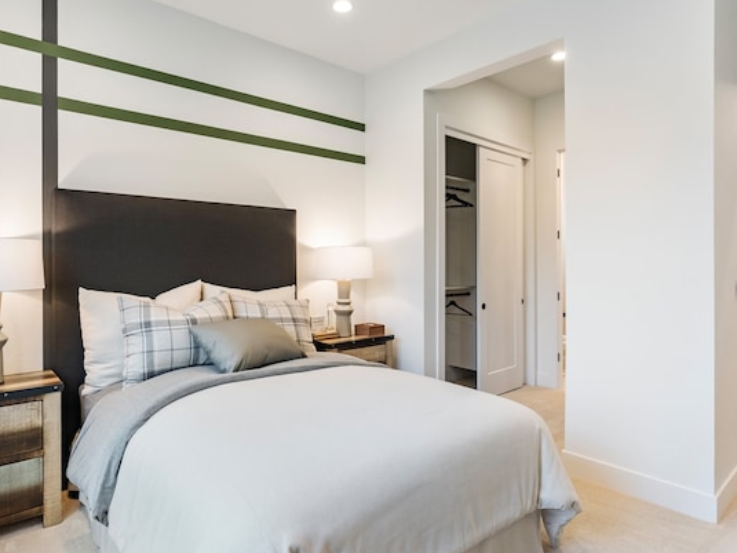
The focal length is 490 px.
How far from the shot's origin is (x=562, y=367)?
5010mm

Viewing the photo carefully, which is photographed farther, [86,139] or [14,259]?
[86,139]

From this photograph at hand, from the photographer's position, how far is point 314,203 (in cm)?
391

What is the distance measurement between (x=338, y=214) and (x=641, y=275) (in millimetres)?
2270

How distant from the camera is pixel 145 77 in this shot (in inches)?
120

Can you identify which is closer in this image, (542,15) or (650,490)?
(650,490)

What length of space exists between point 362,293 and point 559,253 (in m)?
2.11

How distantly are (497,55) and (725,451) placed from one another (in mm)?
2680

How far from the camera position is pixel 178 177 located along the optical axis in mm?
3189

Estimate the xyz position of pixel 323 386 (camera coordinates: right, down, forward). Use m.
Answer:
(-0.20, 0.49, 2.14)

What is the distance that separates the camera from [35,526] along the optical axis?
7.47ft

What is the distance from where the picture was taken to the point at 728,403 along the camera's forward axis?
2.60 meters

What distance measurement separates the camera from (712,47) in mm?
2428

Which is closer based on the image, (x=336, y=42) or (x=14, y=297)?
(x=14, y=297)

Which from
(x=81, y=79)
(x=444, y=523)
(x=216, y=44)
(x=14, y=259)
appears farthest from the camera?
(x=216, y=44)

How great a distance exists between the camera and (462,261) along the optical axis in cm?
509

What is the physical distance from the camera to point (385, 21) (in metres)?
3.37

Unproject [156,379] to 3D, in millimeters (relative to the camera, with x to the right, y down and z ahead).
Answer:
(-993, 484, 2238)

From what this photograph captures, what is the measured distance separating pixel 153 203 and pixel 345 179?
164 centimetres

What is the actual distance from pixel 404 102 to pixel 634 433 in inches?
111

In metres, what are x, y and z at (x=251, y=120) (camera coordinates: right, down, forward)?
(-0.85, -1.13, 3.55)

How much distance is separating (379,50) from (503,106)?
143cm

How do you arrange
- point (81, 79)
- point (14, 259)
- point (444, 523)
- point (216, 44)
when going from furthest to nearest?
point (216, 44), point (81, 79), point (14, 259), point (444, 523)
